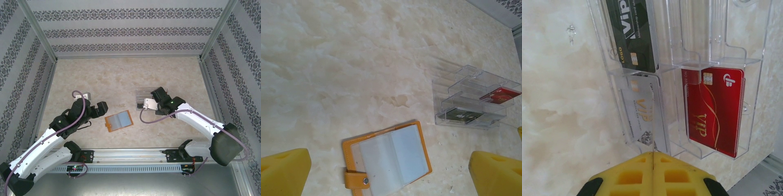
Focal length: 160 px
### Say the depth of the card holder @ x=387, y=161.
27.1 cm

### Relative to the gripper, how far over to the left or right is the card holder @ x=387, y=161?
Left by 0.4 cm

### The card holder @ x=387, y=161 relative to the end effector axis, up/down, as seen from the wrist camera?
Down by 14.1 cm

